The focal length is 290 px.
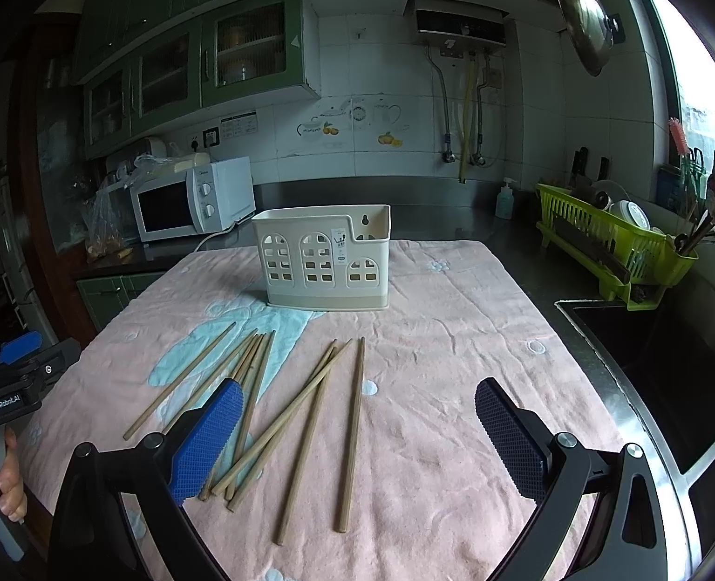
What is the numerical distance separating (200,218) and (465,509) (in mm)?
1024

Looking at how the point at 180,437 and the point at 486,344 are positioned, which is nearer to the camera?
the point at 180,437

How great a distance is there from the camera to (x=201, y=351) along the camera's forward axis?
13.72 inches

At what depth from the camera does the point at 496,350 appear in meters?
0.329

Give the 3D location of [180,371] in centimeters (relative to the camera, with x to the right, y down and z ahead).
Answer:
(-23.0, 10.3, 31.2)

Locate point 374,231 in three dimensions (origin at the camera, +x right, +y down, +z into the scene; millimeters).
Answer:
(26, -87, 421)

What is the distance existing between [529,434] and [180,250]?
989mm

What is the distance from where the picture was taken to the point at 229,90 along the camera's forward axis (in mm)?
699

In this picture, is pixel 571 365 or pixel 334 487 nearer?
pixel 334 487

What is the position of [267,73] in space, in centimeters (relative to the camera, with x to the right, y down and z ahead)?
(-28.7, -70.1, 69.7)

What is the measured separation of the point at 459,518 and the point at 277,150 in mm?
1277

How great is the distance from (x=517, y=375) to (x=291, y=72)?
0.944 meters

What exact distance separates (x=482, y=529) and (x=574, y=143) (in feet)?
4.117

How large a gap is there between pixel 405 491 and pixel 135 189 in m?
1.229

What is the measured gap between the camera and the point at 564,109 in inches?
29.87

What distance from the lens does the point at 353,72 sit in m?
0.916

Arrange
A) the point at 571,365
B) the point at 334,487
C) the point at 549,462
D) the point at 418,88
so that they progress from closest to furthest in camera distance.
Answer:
the point at 549,462, the point at 334,487, the point at 571,365, the point at 418,88

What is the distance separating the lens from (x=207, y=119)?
0.966 meters

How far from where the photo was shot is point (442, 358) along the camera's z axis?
1.057 feet

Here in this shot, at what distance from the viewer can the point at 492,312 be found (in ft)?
1.312

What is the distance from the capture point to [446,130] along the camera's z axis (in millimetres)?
1009

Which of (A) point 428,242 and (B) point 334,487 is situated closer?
(B) point 334,487

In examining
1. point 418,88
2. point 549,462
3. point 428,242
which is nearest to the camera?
point 549,462
